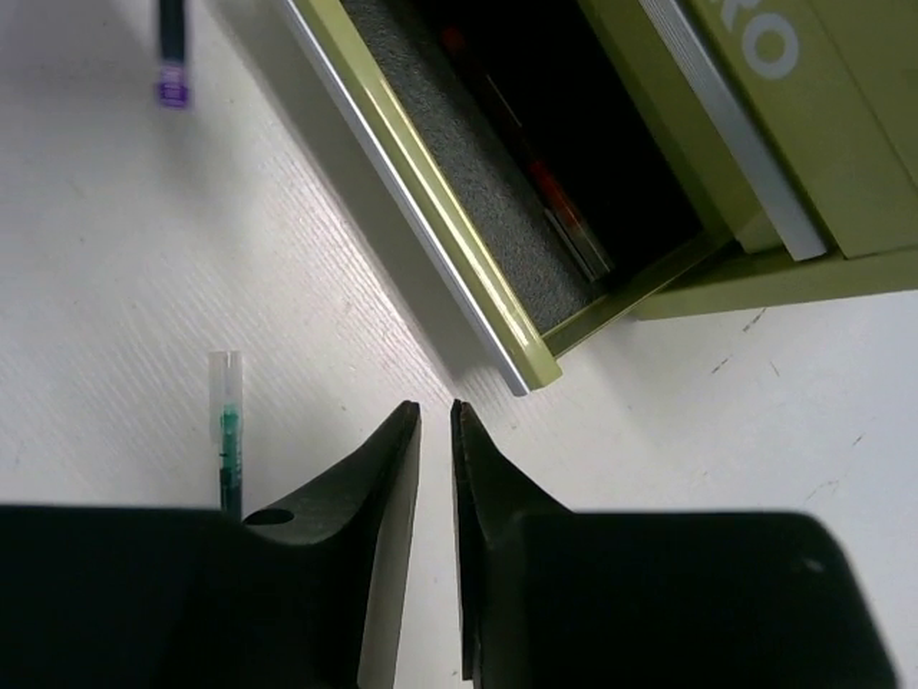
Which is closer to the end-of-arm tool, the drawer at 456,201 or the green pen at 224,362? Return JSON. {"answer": "drawer"}
